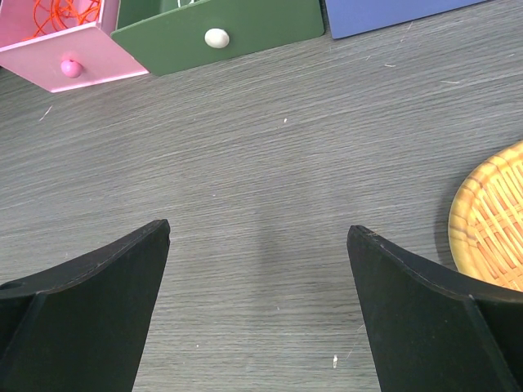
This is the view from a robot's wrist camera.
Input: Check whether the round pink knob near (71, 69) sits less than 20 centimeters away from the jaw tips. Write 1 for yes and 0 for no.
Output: 0
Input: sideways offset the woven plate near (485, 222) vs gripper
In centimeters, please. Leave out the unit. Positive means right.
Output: 14.0
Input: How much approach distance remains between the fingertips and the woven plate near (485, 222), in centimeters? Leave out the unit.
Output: 3.1
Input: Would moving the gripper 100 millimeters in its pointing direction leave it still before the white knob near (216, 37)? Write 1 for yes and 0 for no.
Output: 1
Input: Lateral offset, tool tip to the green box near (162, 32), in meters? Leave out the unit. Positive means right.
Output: -0.086
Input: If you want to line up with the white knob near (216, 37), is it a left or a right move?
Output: left
